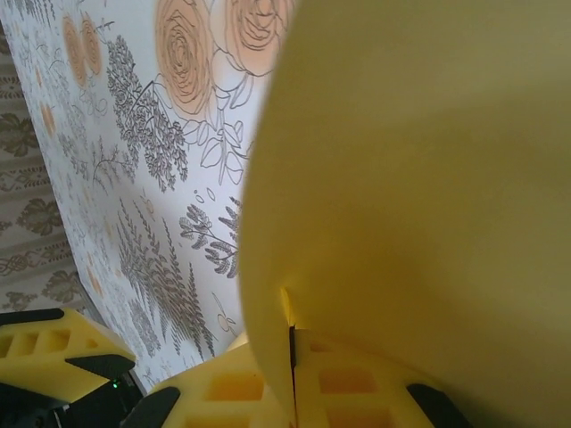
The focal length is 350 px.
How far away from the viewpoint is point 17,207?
0.578 m

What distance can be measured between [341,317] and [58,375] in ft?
0.467

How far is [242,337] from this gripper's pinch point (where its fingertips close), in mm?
46

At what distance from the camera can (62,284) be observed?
65.3 cm

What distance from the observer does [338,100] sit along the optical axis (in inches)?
2.59

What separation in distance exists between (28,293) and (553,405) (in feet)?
2.524

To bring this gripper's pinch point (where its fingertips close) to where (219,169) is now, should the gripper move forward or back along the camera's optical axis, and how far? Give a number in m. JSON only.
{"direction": "forward", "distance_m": 0.019}

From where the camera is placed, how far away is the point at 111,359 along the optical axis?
15.0 cm

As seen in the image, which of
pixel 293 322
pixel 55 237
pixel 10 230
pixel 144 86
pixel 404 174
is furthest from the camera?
pixel 55 237

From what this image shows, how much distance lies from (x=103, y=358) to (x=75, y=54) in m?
0.178

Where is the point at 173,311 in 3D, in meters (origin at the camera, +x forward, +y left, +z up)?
(0.200, 0.066, -0.056)

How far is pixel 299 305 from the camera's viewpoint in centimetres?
9.1

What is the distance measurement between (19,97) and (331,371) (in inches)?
26.73

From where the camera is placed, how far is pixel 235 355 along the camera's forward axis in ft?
0.245

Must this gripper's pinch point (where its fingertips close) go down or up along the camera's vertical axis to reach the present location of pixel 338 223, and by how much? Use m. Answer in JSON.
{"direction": "up", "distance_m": 0.034}

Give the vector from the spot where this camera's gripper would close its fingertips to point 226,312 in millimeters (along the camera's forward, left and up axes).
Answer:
(48, 26, -4)

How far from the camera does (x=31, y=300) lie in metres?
0.625

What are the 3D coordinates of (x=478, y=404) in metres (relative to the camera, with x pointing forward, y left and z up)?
(0.064, -0.035, -0.035)

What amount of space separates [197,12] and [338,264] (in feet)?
0.261

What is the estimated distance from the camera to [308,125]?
72mm

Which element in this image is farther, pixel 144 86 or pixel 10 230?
pixel 10 230

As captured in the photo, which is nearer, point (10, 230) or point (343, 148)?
point (343, 148)

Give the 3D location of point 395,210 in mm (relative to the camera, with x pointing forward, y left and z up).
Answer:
(66, -20, 1)

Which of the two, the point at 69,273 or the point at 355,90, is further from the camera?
the point at 69,273

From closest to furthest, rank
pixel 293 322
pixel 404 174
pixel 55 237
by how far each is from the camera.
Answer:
pixel 404 174 < pixel 293 322 < pixel 55 237

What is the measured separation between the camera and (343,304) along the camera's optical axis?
3.26 inches

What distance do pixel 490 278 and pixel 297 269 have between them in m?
0.043
